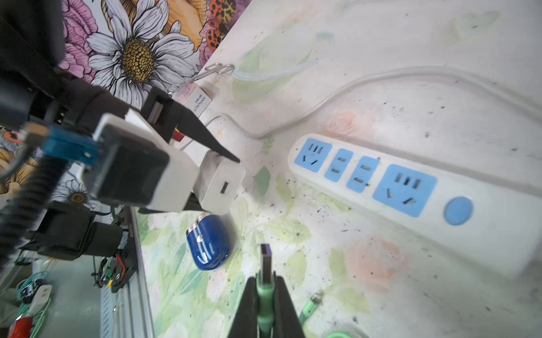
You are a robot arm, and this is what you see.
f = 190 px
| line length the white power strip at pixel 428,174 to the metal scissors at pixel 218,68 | 0.530 metres. |
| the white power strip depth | 0.150 metres. |
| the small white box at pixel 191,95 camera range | 0.454 metres. |
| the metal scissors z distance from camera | 0.521 metres. |
